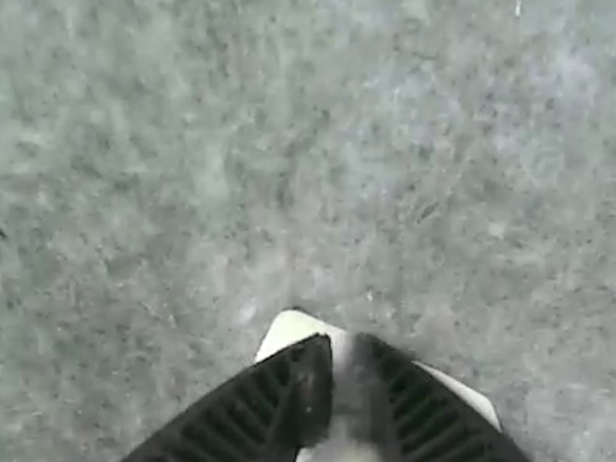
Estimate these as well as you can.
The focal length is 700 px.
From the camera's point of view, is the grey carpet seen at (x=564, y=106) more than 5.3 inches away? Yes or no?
No
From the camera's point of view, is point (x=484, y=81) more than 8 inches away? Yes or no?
No
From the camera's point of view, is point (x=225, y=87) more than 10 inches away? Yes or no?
No
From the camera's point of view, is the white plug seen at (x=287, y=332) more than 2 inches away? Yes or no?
Yes
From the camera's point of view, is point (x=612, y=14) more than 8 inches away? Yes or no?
No
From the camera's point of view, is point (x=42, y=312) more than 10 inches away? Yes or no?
No
